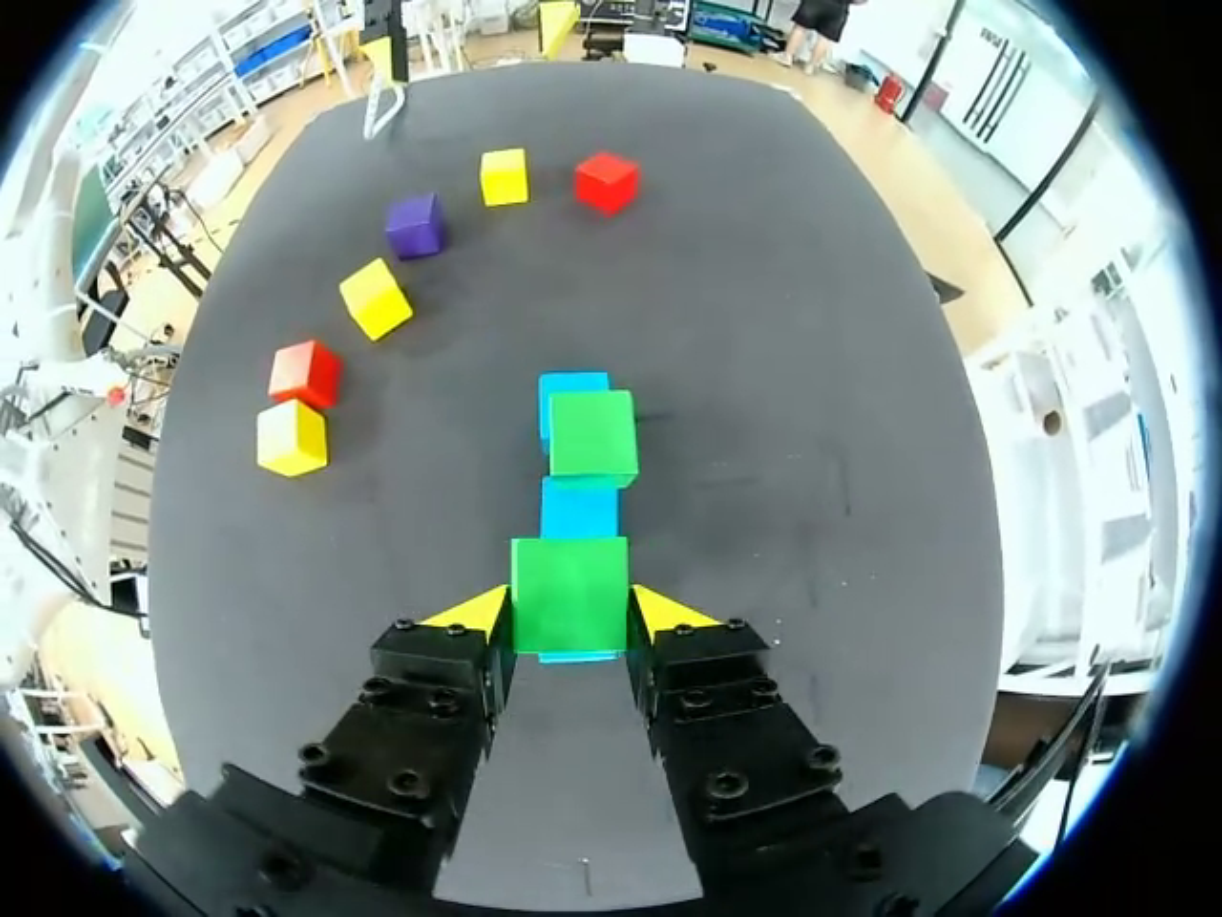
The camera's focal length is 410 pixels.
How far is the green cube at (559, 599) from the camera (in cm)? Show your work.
Physical size ≈ 2.9 cm
Edges: (510, 599), (629, 599)
Size in the image = 629 - 510 = 119 px
Distance from the camera = focal length · physical size / size in the image = 410 · 2.9 / 119 = 10.0 cm
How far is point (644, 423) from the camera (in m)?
0.201
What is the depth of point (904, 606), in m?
0.172
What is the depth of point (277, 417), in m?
0.166
